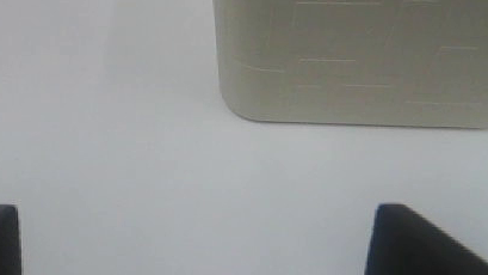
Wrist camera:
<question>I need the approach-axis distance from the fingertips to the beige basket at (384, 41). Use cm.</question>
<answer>23.7 centimeters.</answer>
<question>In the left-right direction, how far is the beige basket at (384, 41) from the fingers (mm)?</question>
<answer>Right by 117 millimeters.</answer>
